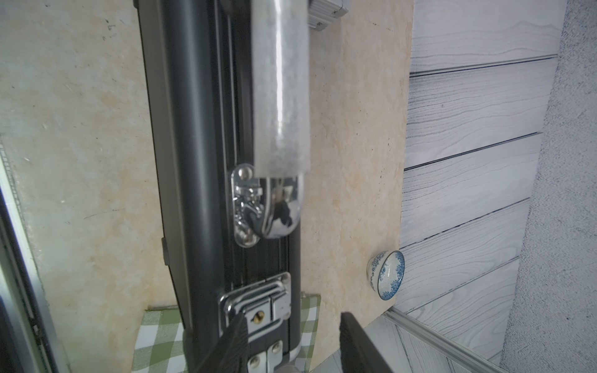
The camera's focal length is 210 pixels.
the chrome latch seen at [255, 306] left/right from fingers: 18 mm to the left
